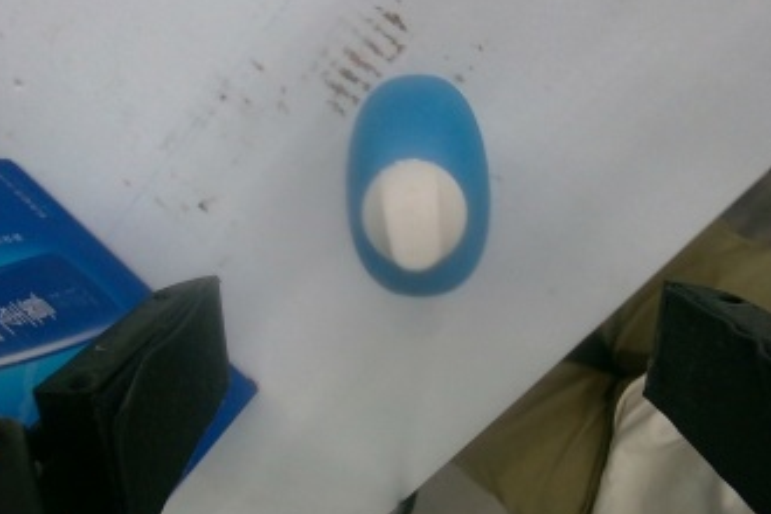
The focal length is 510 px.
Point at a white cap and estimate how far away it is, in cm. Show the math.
Pixel: (414, 206)
Edge pixels: (377, 175), (450, 248)
Size in pixels = sqrt((450 - 377)^2 + (248 - 175)^2) = 103 px
Physical size: about 3.2 cm
Distance from the camera = focal length * physical size / size in pixels = 510 * 3.2 / 103 = 15.8 cm
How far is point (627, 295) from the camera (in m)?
0.346
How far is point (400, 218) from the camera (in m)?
0.152
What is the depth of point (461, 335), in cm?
36.1
